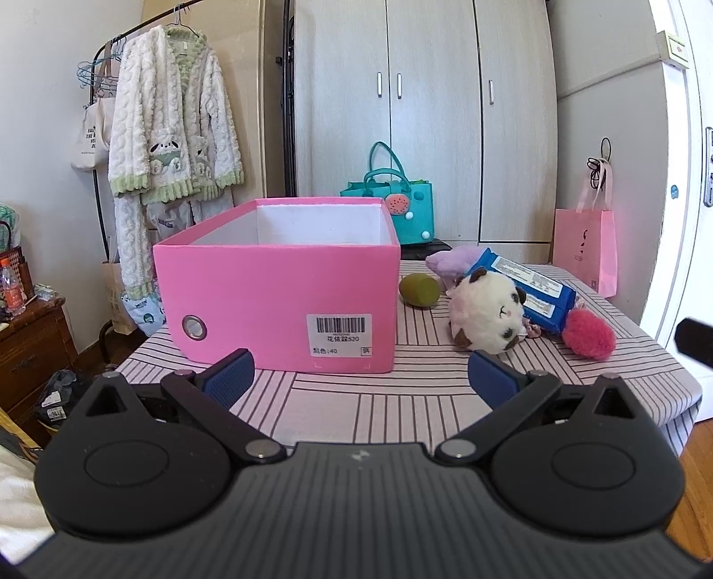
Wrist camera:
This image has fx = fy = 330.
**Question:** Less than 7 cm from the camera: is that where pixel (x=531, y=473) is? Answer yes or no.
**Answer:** yes

